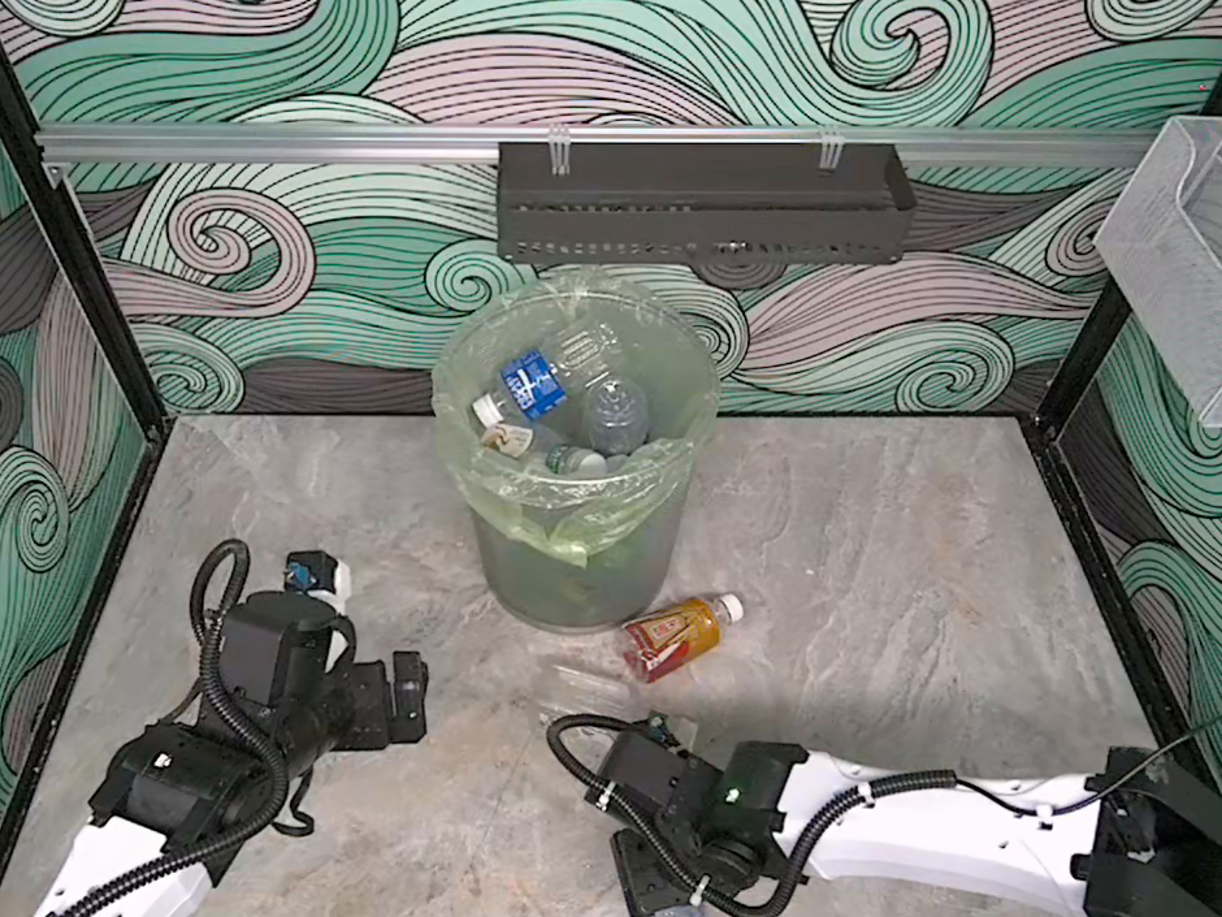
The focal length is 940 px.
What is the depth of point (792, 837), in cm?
56.1
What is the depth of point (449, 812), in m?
0.898
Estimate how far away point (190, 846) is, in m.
0.495
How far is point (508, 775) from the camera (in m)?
0.924
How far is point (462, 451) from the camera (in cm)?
82.4
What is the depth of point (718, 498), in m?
1.153
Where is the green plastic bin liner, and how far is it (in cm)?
(668, 345), 94.4 cm
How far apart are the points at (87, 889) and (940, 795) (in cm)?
44.8
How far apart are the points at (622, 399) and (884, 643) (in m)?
0.392
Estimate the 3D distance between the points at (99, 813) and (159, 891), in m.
0.059
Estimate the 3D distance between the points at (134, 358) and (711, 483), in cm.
73.6
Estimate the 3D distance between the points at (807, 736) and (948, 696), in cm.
16.1
